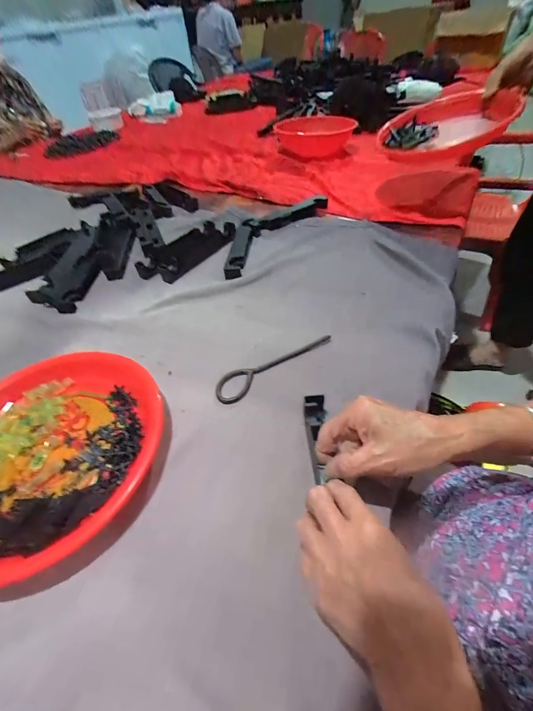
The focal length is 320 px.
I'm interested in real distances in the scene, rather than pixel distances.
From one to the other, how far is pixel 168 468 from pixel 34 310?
41.3cm

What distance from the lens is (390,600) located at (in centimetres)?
20.1

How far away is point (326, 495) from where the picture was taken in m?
0.258

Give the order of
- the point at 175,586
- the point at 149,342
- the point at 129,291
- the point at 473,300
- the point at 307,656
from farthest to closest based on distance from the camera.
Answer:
the point at 473,300, the point at 129,291, the point at 149,342, the point at 175,586, the point at 307,656

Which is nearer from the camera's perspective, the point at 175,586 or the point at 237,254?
the point at 175,586

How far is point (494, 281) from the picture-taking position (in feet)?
3.494

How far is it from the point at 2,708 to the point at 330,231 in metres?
0.751

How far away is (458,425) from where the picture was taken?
0.869ft

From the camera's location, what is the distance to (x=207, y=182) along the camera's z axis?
86.9 centimetres

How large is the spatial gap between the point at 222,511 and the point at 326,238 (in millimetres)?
541

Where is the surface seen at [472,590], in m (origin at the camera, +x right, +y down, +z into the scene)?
(0.164, 0.188, 0.255)

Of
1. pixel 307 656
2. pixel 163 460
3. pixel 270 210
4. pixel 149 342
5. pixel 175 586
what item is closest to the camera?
pixel 307 656

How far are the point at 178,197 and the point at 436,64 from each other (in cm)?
215.6

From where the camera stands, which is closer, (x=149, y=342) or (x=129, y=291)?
(x=149, y=342)

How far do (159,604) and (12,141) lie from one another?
1987 millimetres

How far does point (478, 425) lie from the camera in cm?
26.5

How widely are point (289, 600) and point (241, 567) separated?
5.0 cm

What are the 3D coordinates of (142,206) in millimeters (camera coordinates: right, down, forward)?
(-292, -350, 751)

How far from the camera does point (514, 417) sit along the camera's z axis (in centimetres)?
27.5

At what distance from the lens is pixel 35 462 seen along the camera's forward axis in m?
0.355

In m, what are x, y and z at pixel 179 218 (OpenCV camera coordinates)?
(-0.211, -0.330, 0.772)

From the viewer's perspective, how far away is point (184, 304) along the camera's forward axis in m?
0.535

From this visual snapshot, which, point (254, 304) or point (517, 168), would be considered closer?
point (254, 304)
